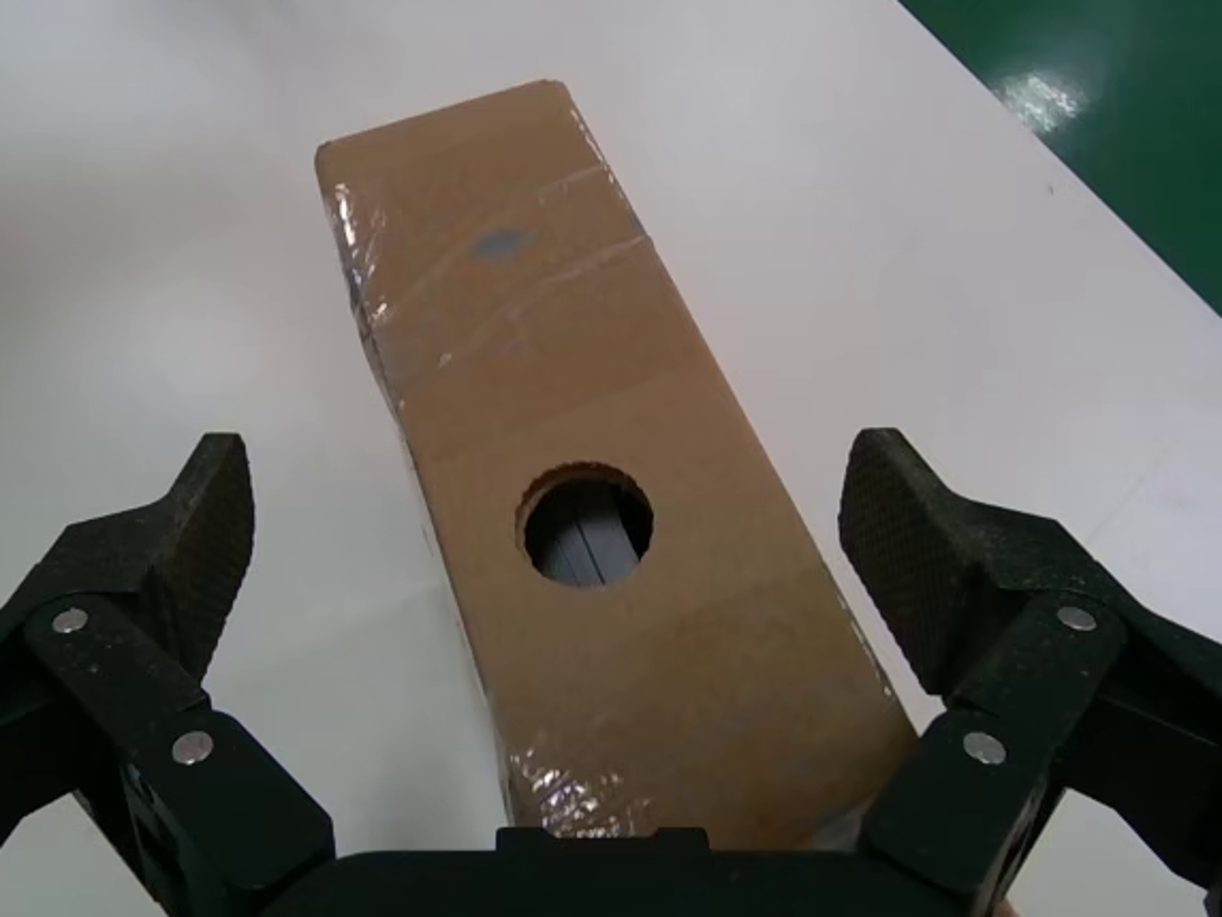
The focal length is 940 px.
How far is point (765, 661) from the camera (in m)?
0.13
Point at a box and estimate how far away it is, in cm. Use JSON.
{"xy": [586, 383], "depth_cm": 14.7}
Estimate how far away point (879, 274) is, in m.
0.43
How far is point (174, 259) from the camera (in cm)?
48.3
